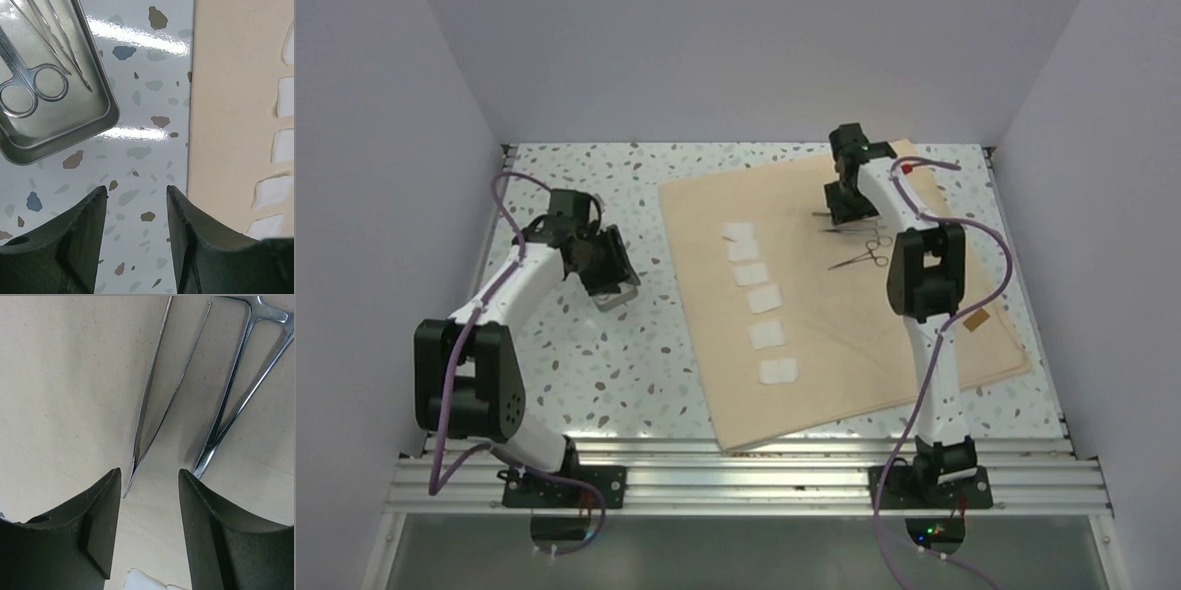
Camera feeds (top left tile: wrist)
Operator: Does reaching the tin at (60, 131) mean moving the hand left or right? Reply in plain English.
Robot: Horizontally, the tin at (60, 131) is offset from the gripper to the left.
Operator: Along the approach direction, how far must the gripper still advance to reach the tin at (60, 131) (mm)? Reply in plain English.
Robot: Moving straight along its axis, the tool tip reaches the level of the tin at (60, 131) after 63 millimetres.
